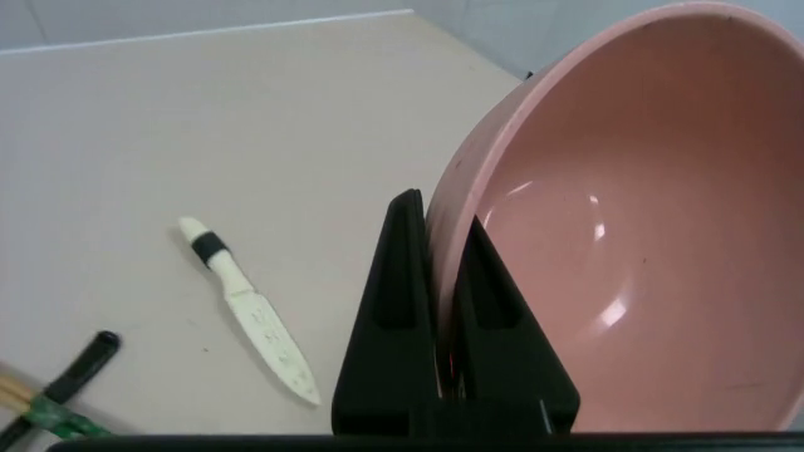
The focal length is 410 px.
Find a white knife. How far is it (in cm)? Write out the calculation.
Pixel: (269, 337)
Opposite edges: (238, 318), (267, 300)
Size in pixels = √((267 − 238)² + (318 − 300)²) = 34 px
Real size ≈ 2.7 cm
Distance = focal length × real size ÷ size in pixels = 410 × 2.7 ÷ 34 = 32.6 cm
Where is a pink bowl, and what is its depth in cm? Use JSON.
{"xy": [623, 173], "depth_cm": 15.3}
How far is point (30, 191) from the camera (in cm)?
39.6
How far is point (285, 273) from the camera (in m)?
0.38
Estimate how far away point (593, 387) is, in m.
0.15
